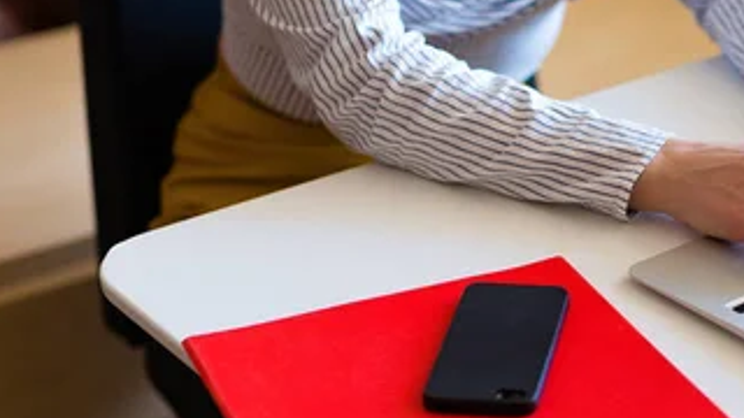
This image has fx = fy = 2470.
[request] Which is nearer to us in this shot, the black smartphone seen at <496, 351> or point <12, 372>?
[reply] The black smartphone seen at <496, 351>.
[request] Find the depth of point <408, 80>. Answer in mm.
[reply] 1575 mm.
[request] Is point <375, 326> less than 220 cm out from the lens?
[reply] Yes.
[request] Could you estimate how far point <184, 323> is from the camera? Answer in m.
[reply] 1.439 m.
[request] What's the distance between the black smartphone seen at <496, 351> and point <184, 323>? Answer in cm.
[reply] 20.2 cm.
